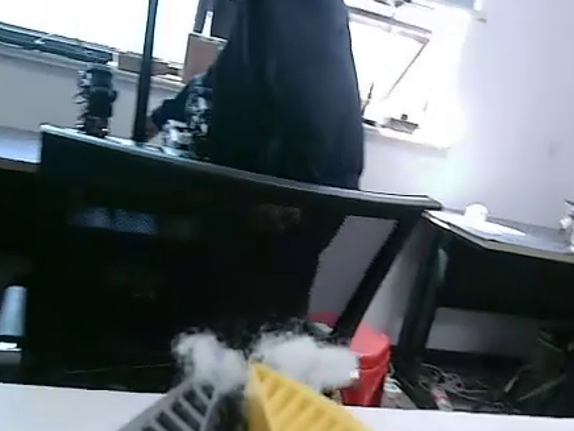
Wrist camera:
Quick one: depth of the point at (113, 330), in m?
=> 0.833
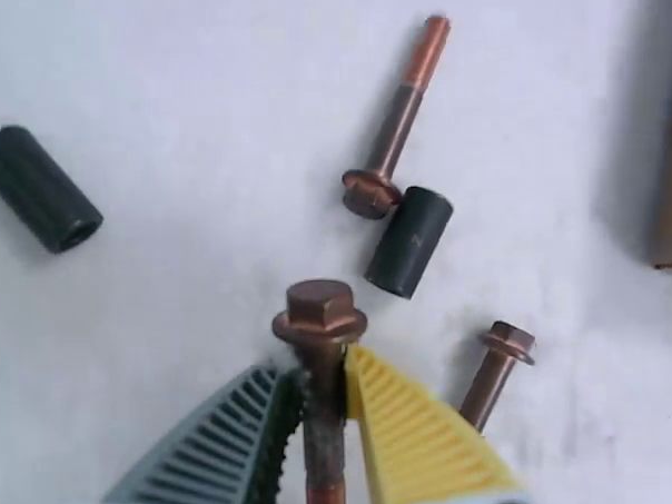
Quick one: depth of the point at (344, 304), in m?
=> 0.119
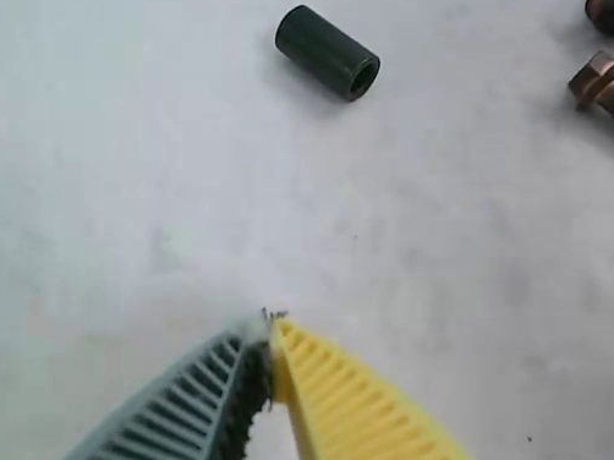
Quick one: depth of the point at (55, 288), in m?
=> 0.181
